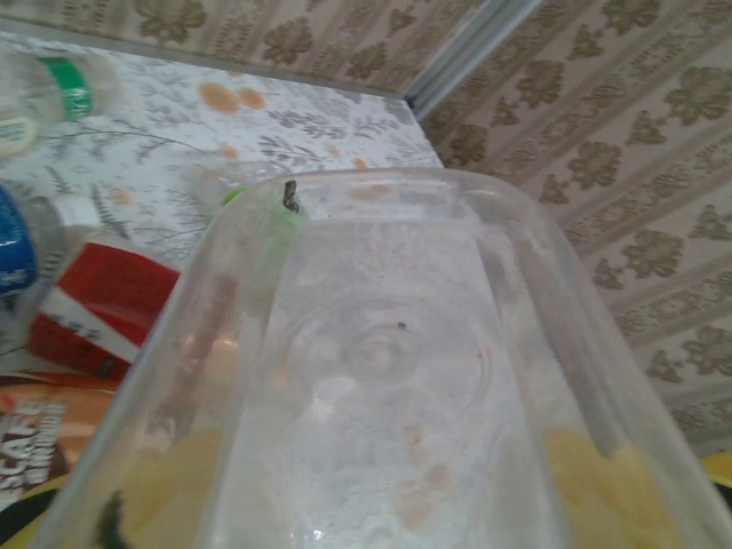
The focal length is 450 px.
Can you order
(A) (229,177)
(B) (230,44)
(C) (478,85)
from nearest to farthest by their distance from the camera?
(A) (229,177)
(B) (230,44)
(C) (478,85)

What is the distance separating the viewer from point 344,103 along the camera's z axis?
580mm

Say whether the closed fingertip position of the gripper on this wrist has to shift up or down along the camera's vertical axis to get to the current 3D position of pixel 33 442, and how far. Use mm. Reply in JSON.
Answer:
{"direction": "down", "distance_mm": 36}

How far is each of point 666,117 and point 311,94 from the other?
0.433 meters

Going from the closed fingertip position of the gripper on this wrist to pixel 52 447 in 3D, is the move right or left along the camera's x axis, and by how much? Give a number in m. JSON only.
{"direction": "left", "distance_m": 0.138}

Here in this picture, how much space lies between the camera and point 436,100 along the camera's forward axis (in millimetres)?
733

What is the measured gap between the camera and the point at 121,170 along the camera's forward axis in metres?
0.335

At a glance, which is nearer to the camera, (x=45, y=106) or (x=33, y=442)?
(x=33, y=442)

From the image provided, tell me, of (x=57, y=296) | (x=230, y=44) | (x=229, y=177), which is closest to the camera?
(x=57, y=296)

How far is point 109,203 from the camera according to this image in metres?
0.317

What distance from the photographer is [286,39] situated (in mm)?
517

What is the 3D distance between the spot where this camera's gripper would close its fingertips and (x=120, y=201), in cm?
30.7

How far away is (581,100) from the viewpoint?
1.953ft

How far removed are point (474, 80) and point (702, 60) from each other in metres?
0.293

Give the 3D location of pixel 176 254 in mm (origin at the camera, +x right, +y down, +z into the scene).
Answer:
(-144, -15, 332)

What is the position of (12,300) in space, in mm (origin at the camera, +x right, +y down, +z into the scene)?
(-204, 14, 251)

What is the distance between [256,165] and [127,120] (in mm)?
114

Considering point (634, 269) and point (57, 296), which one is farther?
point (634, 269)

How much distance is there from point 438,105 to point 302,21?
306 millimetres

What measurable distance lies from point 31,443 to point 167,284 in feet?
0.312

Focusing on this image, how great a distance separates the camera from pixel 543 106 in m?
0.630

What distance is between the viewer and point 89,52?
14.42 inches

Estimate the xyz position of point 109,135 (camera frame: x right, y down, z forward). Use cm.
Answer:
(-20.2, -10.8, 34.2)

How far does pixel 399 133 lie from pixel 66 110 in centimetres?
42.9

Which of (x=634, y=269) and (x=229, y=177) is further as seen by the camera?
(x=634, y=269)

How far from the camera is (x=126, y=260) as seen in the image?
0.240 metres

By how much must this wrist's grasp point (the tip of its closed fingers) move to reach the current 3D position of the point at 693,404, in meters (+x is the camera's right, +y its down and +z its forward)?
(0.415, 0.132, 0.474)
